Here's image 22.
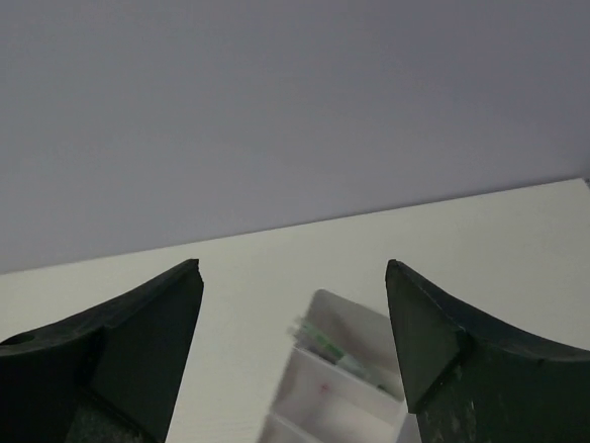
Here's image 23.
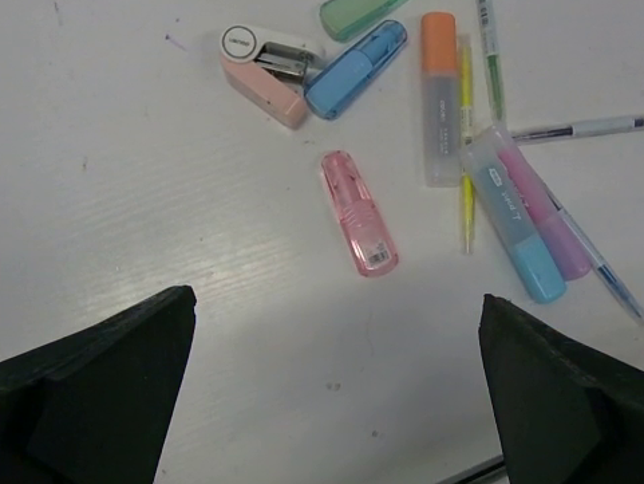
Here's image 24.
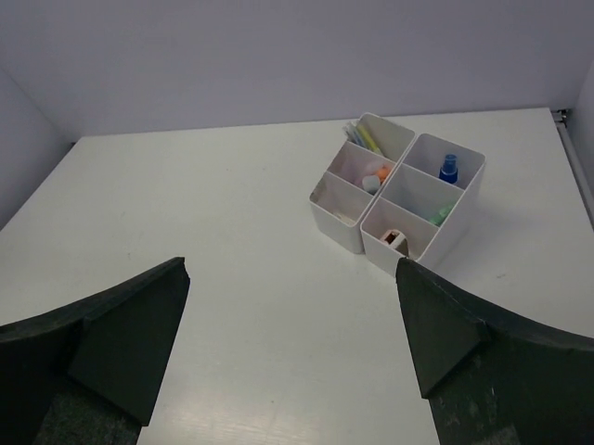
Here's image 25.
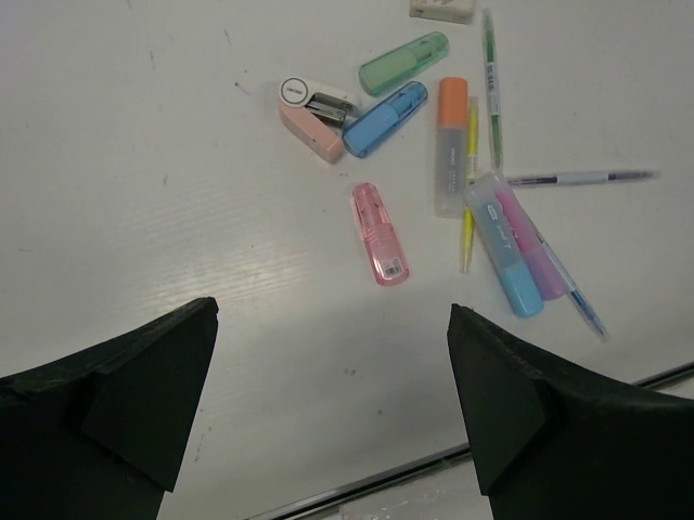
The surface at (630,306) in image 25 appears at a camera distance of 0.37 m.
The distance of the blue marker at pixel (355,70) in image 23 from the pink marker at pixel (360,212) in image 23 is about 0.09 m.
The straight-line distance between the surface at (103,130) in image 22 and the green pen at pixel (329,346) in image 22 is 0.31 m.
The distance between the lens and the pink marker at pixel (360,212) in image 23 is 0.34 m.
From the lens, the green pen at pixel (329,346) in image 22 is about 0.31 m away.
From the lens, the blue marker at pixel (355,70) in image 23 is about 0.34 m away.
